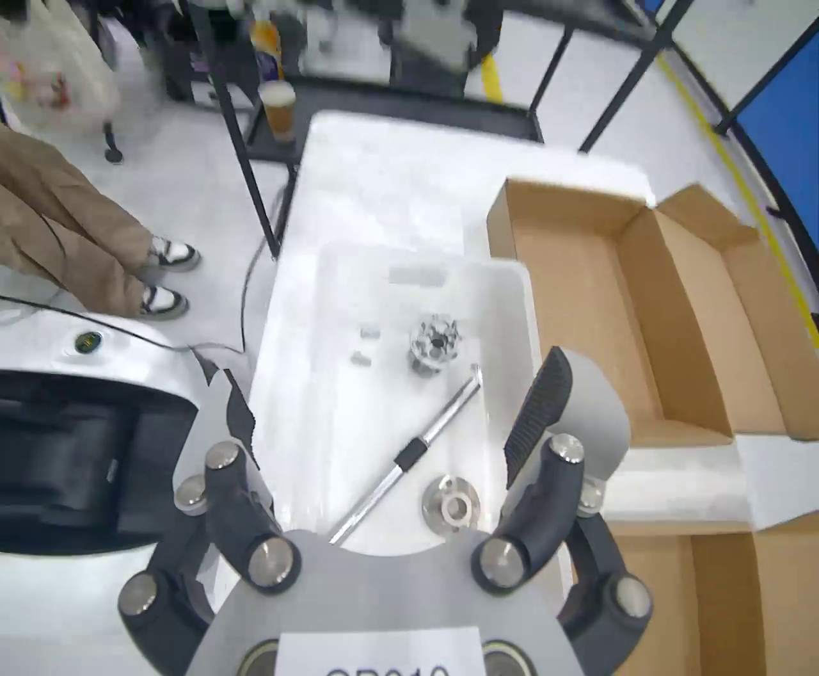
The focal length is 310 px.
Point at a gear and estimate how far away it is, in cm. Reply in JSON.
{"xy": [435, 342], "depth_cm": 30.5}
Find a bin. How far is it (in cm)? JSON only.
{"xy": [333, 255], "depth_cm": 30.8}
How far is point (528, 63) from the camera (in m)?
1.868
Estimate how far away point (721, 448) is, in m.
0.376
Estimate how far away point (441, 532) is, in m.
0.286
